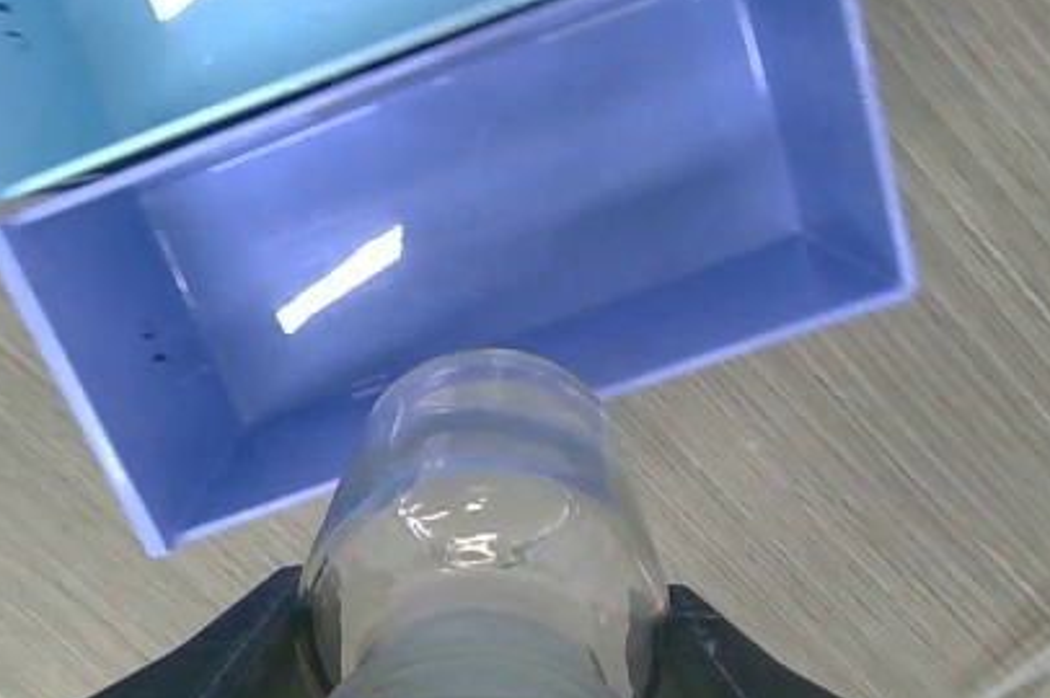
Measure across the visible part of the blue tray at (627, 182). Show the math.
Actual span ≈ 16.5 cm
Edge pixels: (68, 399), (874, 93)
Span in pixels = √((874 − 68)² + (399 − 93)²) = 862 px
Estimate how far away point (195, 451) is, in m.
0.244
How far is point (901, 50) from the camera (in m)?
0.248
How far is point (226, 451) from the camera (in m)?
0.261
